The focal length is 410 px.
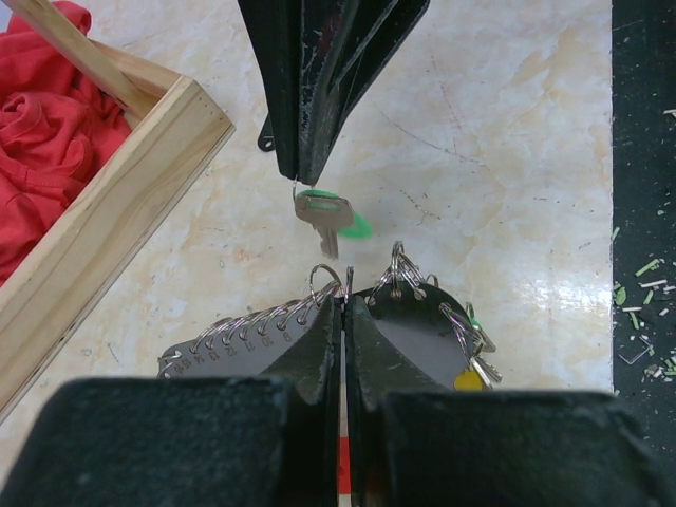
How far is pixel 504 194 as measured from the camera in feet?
0.721

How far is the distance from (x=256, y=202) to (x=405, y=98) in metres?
0.122

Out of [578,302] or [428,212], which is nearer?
[578,302]

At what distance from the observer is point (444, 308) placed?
0.513ft

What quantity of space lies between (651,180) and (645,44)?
0.095m

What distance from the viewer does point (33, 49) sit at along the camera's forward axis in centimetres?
34.3

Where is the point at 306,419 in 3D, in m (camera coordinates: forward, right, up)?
(0.045, -0.004, -0.018)

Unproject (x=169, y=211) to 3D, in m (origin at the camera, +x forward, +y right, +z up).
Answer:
(0.312, -0.132, 0.032)

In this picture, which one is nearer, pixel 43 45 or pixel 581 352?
pixel 581 352

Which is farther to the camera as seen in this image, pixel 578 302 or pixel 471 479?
pixel 578 302

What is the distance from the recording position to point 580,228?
0.651ft

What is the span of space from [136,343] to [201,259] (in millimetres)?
69

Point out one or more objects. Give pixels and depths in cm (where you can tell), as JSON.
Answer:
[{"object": "green-headed key", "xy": [322, 211], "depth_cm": 16.8}, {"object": "keyring", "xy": [243, 336]}]

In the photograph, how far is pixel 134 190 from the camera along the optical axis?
284 millimetres

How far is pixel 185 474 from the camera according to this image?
30 millimetres

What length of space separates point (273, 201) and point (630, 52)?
23.8 cm

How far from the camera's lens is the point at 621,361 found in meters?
0.184

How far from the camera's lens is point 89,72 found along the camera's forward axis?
1.056ft
